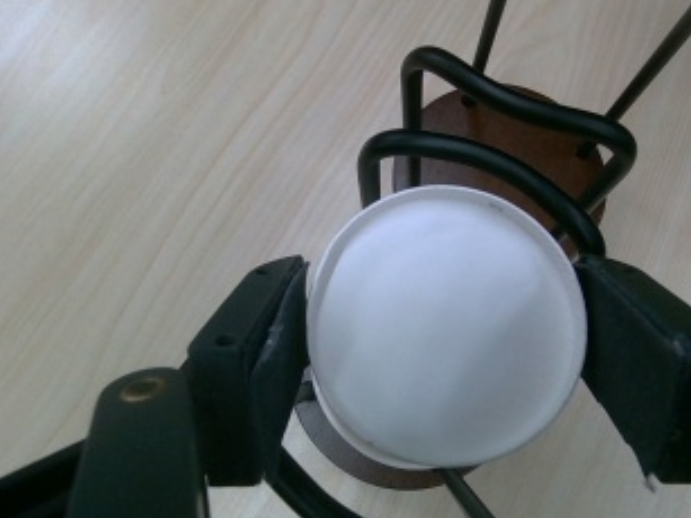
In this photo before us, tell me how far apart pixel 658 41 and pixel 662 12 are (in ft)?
0.070

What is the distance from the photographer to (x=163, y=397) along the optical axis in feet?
0.217

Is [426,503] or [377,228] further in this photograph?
[426,503]

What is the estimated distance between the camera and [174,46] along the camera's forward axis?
28.8cm

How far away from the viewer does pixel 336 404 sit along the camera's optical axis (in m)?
0.087

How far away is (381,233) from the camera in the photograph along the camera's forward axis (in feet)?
0.295

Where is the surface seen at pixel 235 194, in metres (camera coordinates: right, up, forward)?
(-0.056, 0.033, 0.259)

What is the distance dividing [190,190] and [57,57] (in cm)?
11.8

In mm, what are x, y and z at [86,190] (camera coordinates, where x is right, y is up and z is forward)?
(-133, 36, 267)

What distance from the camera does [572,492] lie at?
0.672ft

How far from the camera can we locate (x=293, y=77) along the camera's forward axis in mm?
275

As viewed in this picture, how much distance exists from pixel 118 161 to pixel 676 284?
29.3cm

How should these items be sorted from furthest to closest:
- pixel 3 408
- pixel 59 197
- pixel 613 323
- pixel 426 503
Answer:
pixel 59 197 → pixel 3 408 → pixel 426 503 → pixel 613 323

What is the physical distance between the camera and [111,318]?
0.809 ft

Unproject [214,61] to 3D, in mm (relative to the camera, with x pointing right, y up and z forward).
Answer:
(-72, 111, 282)

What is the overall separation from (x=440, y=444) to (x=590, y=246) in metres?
0.048

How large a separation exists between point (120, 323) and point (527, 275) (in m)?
0.215

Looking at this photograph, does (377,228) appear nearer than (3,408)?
Yes

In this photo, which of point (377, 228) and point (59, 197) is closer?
point (377, 228)

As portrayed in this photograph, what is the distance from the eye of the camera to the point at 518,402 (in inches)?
3.21

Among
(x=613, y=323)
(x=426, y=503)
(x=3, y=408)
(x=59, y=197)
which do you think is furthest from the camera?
(x=59, y=197)

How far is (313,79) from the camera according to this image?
0.274 meters

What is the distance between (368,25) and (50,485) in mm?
275
